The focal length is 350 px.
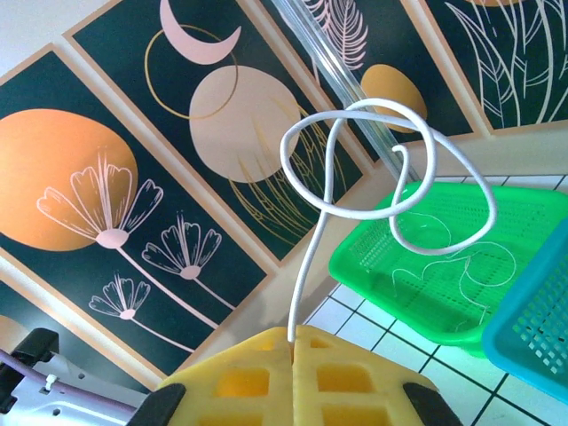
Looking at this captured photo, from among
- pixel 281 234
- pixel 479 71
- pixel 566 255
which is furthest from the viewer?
pixel 281 234

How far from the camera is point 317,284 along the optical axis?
0.866 meters

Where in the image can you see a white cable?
[306, 266]

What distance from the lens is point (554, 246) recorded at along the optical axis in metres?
0.397

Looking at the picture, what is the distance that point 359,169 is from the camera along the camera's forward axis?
2.923 ft

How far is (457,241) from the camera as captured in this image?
64.8 centimetres

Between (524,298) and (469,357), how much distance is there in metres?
0.143

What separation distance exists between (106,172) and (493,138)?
744mm

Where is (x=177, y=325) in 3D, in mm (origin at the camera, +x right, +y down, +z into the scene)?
(-230, 234, 752)

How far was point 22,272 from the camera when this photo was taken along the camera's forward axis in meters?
0.638

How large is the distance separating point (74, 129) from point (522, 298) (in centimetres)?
74.8

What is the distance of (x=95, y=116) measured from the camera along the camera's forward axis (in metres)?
0.658

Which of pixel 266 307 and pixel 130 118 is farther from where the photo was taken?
pixel 266 307

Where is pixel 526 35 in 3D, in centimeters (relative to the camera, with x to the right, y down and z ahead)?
(34.3, -25.5, 49.0)

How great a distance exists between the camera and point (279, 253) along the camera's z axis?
32.63 inches

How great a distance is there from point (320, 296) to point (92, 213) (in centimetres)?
51.7

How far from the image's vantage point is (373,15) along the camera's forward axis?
65.0cm

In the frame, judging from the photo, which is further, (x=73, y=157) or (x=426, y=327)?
(x=73, y=157)
